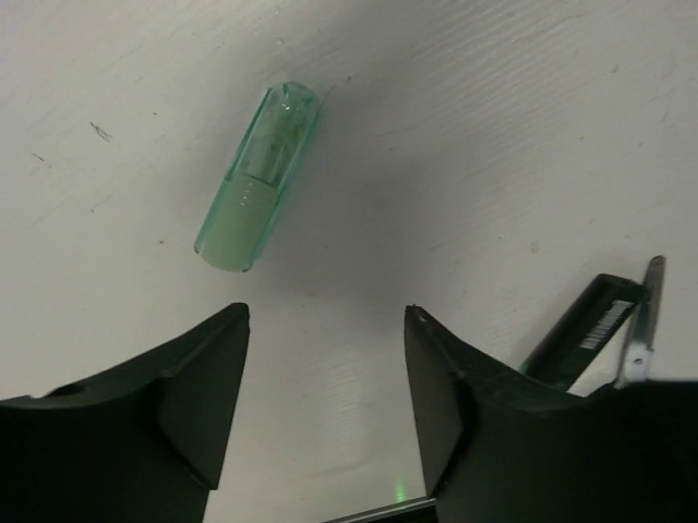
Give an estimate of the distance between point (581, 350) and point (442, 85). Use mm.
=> 155
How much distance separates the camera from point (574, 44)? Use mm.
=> 145
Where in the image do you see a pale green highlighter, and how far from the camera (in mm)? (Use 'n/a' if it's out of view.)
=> (256, 181), 165 millimeters
